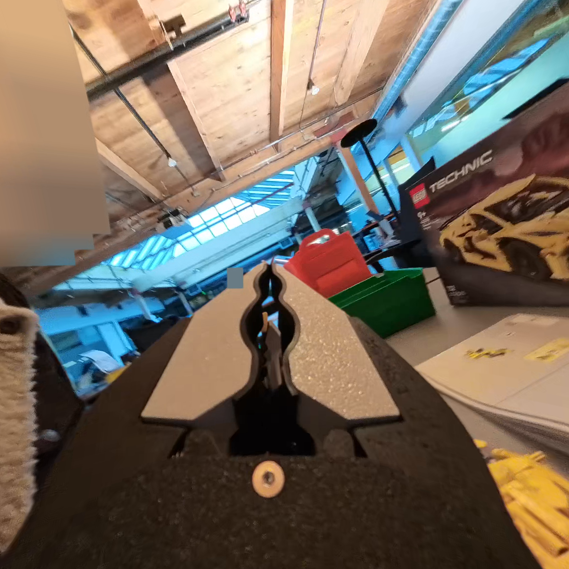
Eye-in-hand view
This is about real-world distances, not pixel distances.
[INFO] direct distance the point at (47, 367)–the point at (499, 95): 5.484 m
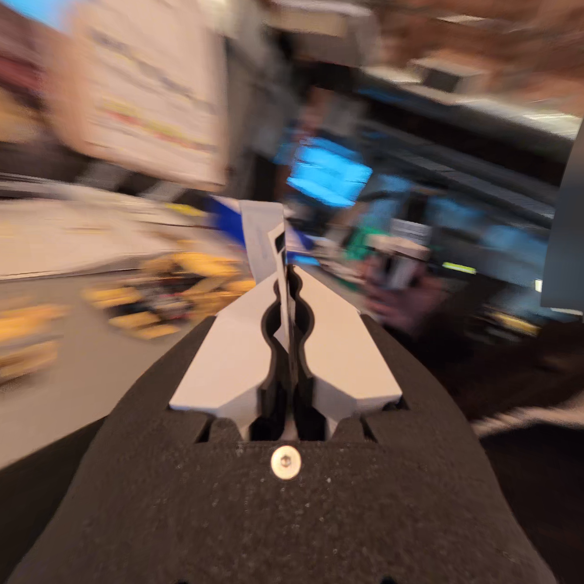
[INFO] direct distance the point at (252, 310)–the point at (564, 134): 4.012 m
